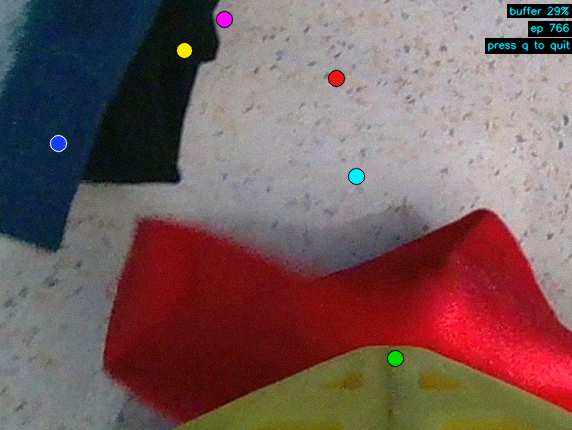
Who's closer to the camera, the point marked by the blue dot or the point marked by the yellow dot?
point marked by the blue dot
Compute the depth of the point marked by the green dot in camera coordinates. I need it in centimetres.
8.6
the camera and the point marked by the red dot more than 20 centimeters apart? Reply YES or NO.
YES.
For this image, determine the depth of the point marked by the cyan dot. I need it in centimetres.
24.2
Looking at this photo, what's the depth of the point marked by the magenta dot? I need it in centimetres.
22.5
